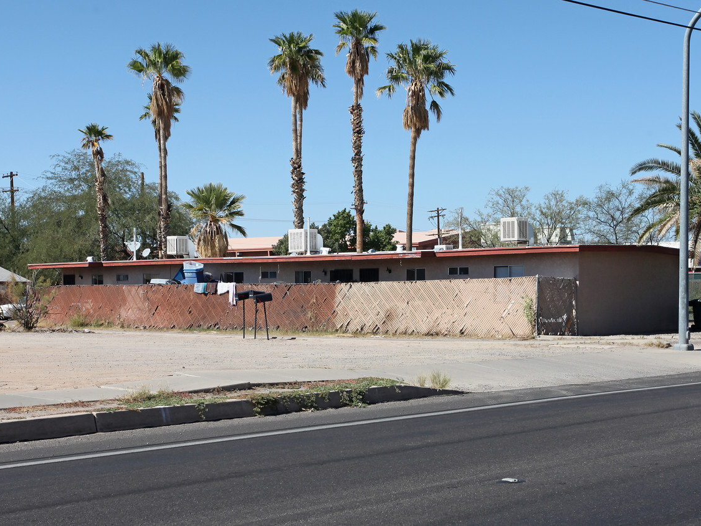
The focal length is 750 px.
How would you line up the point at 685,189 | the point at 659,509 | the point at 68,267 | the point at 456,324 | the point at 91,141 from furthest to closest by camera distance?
1. the point at 91,141
2. the point at 68,267
3. the point at 456,324
4. the point at 685,189
5. the point at 659,509

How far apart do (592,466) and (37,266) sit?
125 ft

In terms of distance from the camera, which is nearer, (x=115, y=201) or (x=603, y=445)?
(x=603, y=445)

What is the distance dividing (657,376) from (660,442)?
8214mm

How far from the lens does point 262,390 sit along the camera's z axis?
39.5 ft

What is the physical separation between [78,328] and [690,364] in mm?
26188

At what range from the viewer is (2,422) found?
350 inches

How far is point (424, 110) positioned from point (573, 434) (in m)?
33.3

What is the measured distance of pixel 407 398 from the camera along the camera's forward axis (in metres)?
12.5

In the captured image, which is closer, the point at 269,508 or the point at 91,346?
the point at 269,508

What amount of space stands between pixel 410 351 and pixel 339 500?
14.8 m

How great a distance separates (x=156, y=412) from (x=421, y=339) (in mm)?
17096

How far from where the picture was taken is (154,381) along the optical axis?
12899 millimetres

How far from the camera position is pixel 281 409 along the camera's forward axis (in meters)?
11.1

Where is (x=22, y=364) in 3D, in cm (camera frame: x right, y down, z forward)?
(-720, 222, 1660)

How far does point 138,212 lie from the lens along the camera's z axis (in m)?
58.6

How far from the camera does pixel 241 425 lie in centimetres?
997

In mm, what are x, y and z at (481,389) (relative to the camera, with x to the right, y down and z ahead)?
(2371, 2287, 13536)

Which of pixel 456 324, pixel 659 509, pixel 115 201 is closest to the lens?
pixel 659 509

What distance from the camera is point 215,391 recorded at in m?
11.8

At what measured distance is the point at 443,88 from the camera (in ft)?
134

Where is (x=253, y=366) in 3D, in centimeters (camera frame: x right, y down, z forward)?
(-212, 225, 1642)

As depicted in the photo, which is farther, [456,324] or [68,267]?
[68,267]
